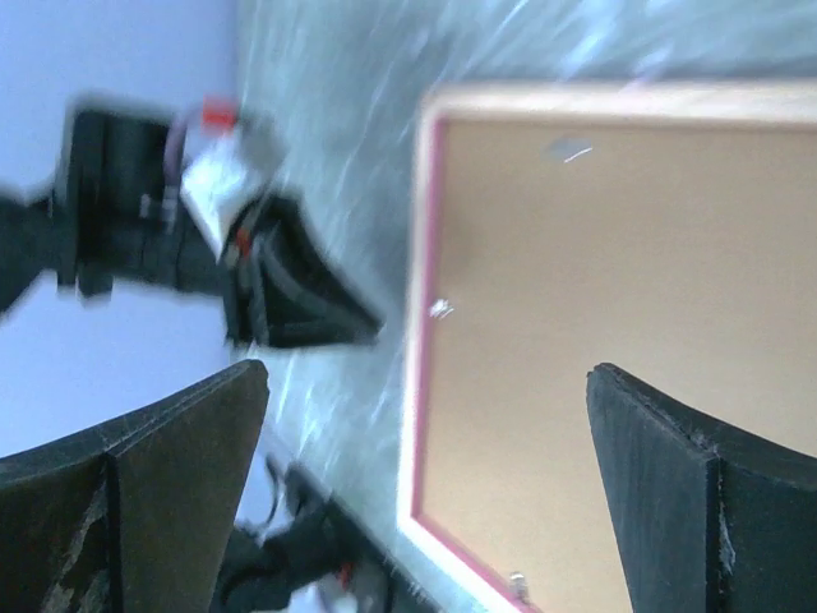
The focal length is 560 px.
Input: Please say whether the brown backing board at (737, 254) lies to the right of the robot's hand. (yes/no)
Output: yes
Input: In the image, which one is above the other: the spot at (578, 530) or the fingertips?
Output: the fingertips
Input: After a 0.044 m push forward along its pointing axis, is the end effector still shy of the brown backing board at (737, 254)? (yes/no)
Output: yes
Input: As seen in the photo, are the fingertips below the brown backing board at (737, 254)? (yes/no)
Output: yes
